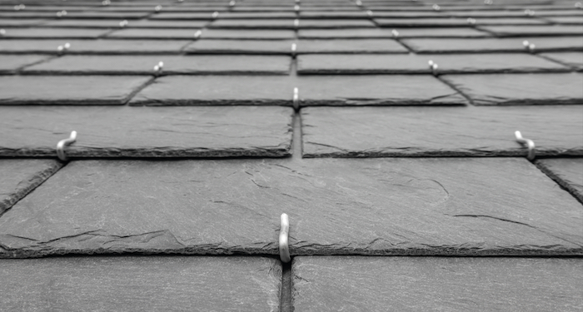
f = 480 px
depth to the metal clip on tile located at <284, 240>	21.8 centimeters
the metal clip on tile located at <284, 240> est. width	0.4 centimeters
